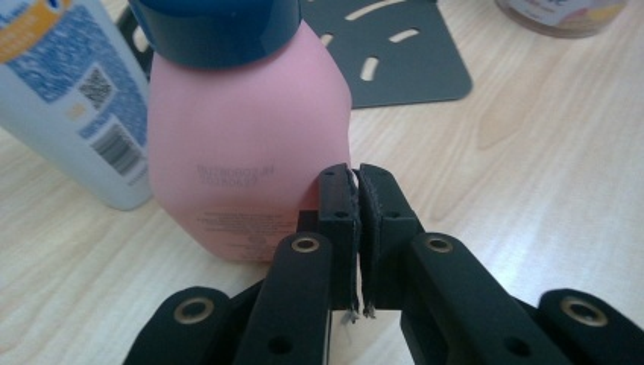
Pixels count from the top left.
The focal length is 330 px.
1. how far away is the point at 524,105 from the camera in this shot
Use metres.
The point at 524,105 is at a depth of 0.217 metres.
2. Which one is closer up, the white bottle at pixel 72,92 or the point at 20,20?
Looking at the white bottle at pixel 72,92 and the point at 20,20, what sits nearer the lens is the point at 20,20.
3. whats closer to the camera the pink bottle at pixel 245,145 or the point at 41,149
Between the pink bottle at pixel 245,145 and the point at 41,149, the one more in the foreground is the pink bottle at pixel 245,145.
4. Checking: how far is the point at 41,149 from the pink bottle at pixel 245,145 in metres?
A straight line from the point at 41,149 to the pink bottle at pixel 245,145 would be 0.092 metres long.
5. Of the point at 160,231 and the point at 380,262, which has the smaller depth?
Of the point at 160,231 and the point at 380,262, nearest the camera position is the point at 380,262.
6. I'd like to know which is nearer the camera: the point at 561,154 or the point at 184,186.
Of the point at 561,154 and the point at 184,186, the shallower in depth is the point at 184,186.
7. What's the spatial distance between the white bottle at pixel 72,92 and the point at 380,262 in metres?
Measured in 3D, the distance from the white bottle at pixel 72,92 to the point at 380,262 is 0.127 metres.
